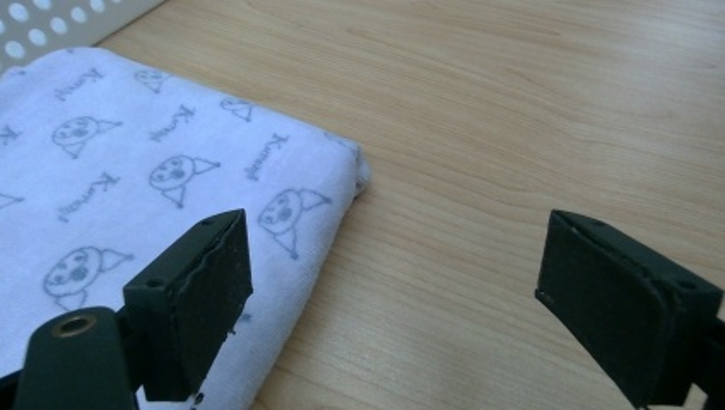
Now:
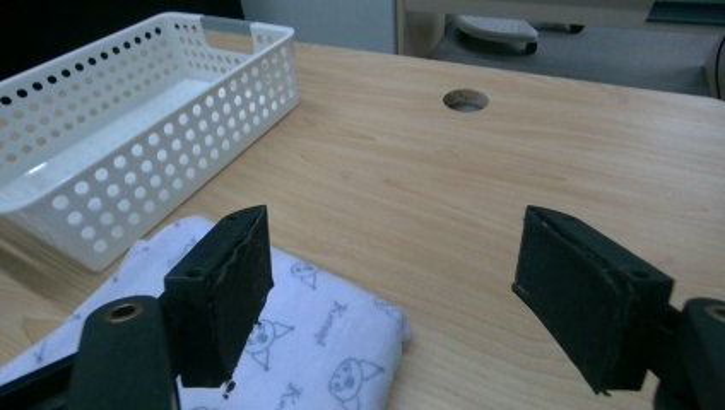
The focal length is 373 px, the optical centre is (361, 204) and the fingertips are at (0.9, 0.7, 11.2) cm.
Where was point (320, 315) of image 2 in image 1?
[254, 147]
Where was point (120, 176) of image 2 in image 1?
out of view
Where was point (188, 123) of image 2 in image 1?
out of view
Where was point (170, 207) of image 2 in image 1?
[72, 43]
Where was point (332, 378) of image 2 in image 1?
[263, 212]
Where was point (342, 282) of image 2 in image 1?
[284, 117]
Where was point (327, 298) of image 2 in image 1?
[264, 130]
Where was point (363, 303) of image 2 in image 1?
[309, 132]
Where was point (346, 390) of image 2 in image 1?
[280, 222]
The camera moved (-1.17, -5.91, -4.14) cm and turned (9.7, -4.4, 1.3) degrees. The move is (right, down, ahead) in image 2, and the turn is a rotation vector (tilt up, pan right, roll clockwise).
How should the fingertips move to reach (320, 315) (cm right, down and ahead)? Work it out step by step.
In image 1: (254, 147)
Lens distortion: small
Corrected for the turn = (254, 147) rotated by (-9.7, 4.4, -1.3) degrees = (285, 213)
Disparity in y = 213 - 315 = -102 px
Pixels from centre = 213 - 204 = 9 px
Depth = (focal length * move down - pixels from centre * move ahead) / disparity = (373 * (-5.91) - 9 * (-4.14)) / (-102) = (-2204.43 - (-37.26)) / (-102) = -2167.17 / (-102) = 21.2 cm
Right of the camera = (x - centre x) * depth / focal length = (320 - 361) * 21.2 / 373 = -2.3 cm
Down from the camera = (y - centre y) * depth / focal length = (315 - 204) * 21.2 / 373 = 6.3 cm
Offset = (right, down, depth) - fingertips = (-2.3, 6.3, 21.2) - (0.9, 0.7, 11.2) = (-3.2, 5.6, 10.0) cm
Between the fingers? no
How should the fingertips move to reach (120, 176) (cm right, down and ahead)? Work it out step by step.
In image 1: out of view, so can't triangulate
Depth by eye ~ 26.6 cm
Right of the camera ~ -17.4 cm
Down from the camera ~ -2.0 cm
Offset = (right, down, depth) - fingertips = (-17.4, -2.0, 26.6) - (0.9, 0.7, 11.2) = (-18.3, -2.7, 15.4) cm
Between the fingers? no
